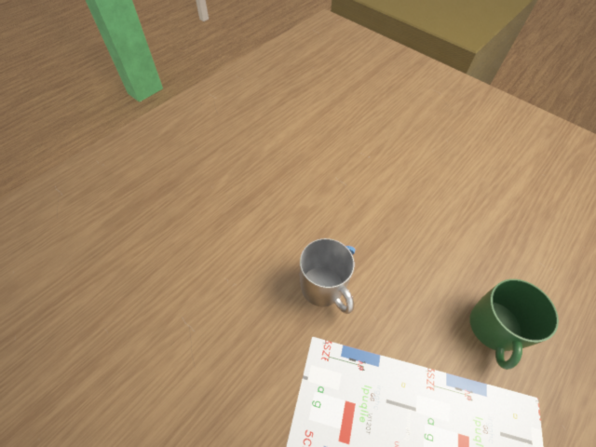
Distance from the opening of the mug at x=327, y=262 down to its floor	80 millimeters
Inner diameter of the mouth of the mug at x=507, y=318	77 millimeters
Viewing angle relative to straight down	32 deg
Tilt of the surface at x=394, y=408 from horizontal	0 deg
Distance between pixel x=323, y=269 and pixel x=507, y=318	271 millimeters
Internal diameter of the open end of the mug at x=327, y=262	68 millimeters
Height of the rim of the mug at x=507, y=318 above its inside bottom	70 millimeters
